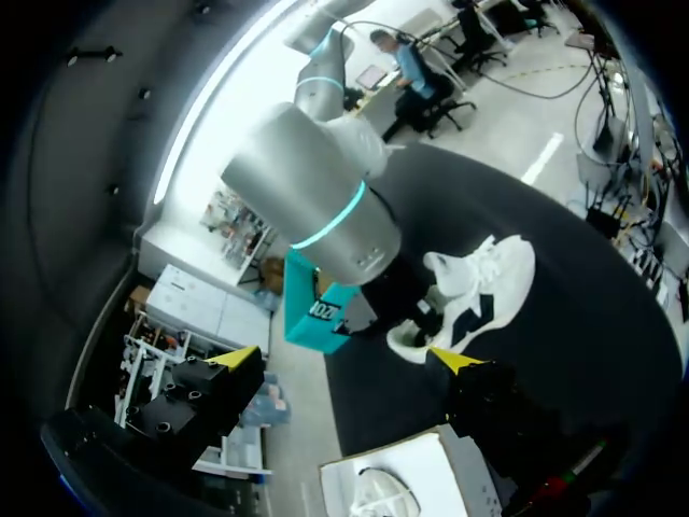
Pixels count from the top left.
Query: depth of the point at (506, 226)
Result: 0.37 m
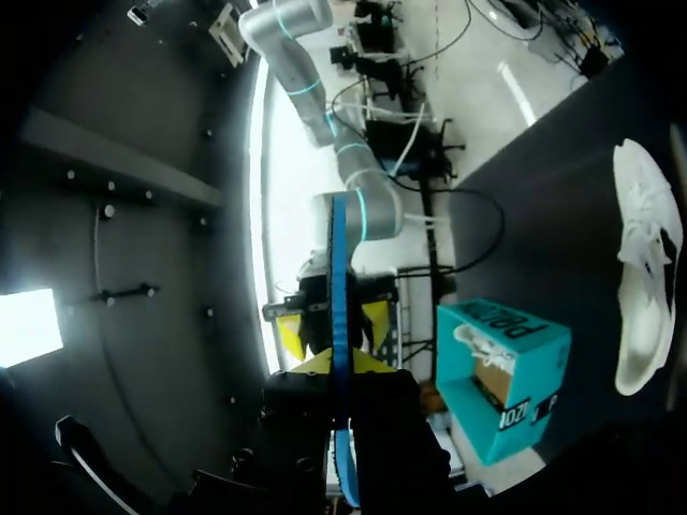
Query: depth of the point at (386, 134)
Result: 1.84 m
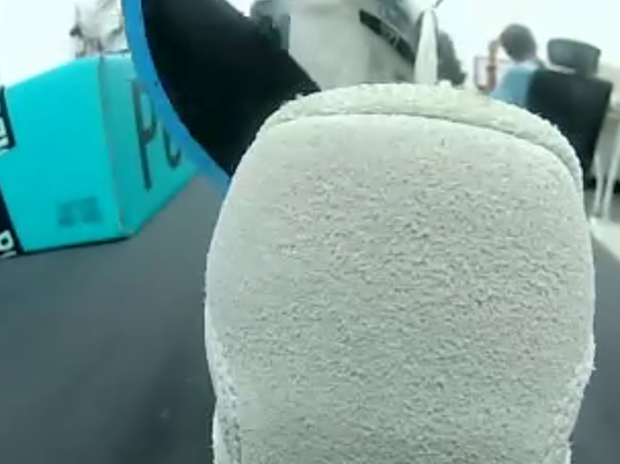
Query: depth of the point at (33, 254)
Result: 0.36 m
